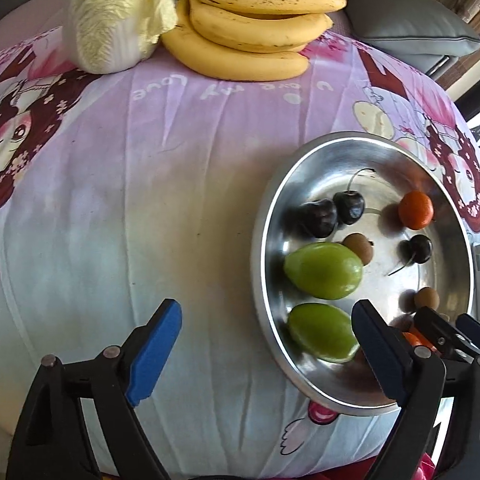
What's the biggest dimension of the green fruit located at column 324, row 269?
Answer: Estimated 5.3 cm.
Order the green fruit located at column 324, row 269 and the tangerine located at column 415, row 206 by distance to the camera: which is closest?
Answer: The green fruit, I think.
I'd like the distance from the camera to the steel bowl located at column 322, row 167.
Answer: The camera is 18.6 cm from the steel bowl located at column 322, row 167.
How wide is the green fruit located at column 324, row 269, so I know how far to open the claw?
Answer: Looks like 3.7 cm.
